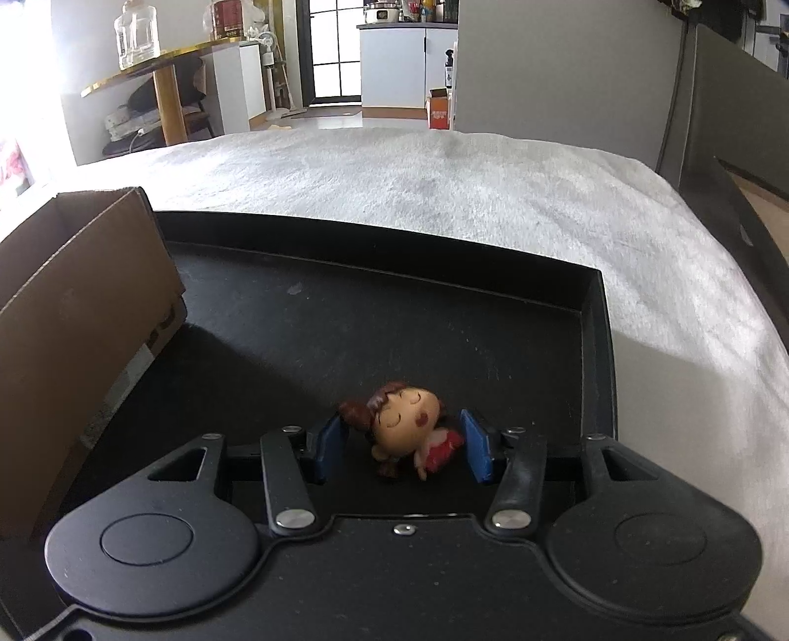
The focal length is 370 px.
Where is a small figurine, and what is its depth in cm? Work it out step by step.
Location: (401, 414)
Edge pixels: (378, 390), (433, 473)
Size in the image = sqrt((433 - 378)^2 + (473 - 390)^2) = 100 px
Actual size ≈ 3.7 cm
Depth = focal length * actual size / size in the image = 370 * 3.7 / 100 = 13.7 cm
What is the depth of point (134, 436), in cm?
15.8
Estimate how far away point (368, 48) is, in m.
2.184
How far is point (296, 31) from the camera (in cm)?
245.6
